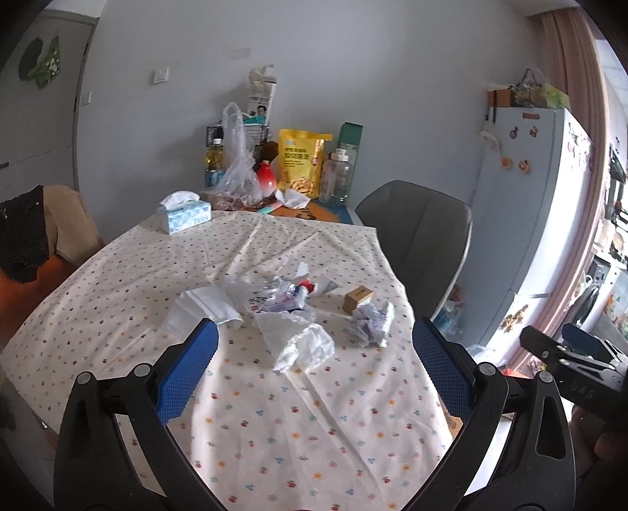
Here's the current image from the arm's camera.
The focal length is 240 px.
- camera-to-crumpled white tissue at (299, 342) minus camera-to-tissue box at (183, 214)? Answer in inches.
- Around -10.9 inches.
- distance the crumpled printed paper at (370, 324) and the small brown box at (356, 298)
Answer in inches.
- Around 3.1 inches.
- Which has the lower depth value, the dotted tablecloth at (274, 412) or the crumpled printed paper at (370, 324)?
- The dotted tablecloth.
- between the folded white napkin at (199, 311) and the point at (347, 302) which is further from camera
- The point at (347, 302).
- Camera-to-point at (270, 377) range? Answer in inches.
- Around 9.9 inches.
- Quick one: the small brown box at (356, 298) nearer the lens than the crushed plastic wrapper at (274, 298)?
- No.
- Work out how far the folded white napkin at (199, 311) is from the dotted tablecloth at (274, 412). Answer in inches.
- Around 6.2 inches.
